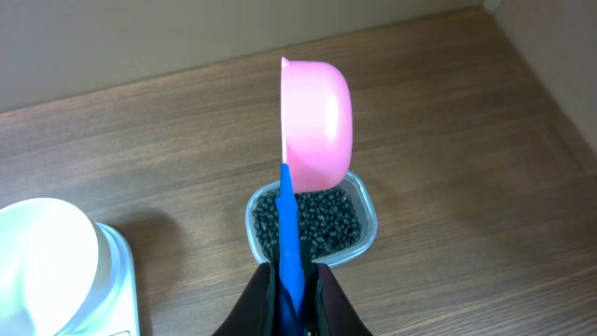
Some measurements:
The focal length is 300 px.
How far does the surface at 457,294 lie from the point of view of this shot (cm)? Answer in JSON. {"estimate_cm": 41.1}
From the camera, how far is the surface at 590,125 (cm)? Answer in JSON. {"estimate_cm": 49.7}
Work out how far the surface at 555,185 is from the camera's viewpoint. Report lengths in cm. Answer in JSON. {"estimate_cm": 47.2}
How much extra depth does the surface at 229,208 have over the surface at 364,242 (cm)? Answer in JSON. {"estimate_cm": 9.0}
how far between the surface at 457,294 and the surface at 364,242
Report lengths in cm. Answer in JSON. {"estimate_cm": 16.6}
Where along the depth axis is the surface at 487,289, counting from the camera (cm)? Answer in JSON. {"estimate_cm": 41.3}
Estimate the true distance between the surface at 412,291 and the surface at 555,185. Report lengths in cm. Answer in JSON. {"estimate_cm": 29.3}
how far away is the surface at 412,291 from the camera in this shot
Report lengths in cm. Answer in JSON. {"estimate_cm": 41.3}
